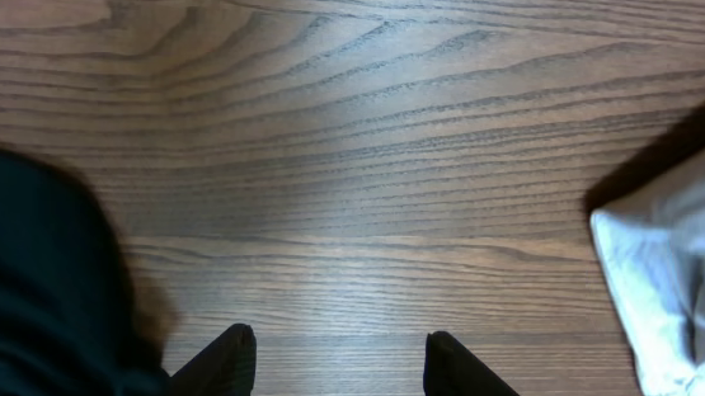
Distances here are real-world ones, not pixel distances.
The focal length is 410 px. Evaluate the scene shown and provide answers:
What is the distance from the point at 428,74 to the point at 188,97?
0.409 feet

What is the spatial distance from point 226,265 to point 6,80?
0.470 ft

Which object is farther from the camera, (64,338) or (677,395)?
(677,395)

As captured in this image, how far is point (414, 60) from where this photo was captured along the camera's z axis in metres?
0.215

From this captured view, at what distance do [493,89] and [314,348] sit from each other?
0.195 metres

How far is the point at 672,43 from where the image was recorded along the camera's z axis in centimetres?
22.9

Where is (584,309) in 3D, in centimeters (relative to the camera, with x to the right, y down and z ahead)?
(16.2, 7.8, 28.9)

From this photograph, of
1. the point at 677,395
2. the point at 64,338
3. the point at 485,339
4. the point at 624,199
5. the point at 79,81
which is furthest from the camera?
the point at 677,395

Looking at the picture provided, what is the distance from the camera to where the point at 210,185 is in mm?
226

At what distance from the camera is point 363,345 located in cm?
27.7

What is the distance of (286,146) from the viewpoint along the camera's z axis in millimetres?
223

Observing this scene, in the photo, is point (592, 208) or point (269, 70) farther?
point (592, 208)

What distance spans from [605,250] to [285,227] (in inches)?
7.95

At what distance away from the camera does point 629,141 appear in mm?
247

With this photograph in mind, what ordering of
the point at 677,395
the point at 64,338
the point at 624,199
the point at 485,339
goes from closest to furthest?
the point at 64,338 → the point at 624,199 → the point at 485,339 → the point at 677,395

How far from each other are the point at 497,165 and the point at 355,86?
0.313 ft

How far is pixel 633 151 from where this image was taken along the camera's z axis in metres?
0.250

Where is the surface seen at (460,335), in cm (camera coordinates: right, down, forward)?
(7.4, 9.5, 28.4)

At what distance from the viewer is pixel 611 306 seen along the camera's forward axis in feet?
0.954

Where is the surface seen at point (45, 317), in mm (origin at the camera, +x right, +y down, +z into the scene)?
(-168, 66, 219)

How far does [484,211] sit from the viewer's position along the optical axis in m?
0.252

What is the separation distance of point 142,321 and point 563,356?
291 millimetres

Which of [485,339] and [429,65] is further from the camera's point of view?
[485,339]
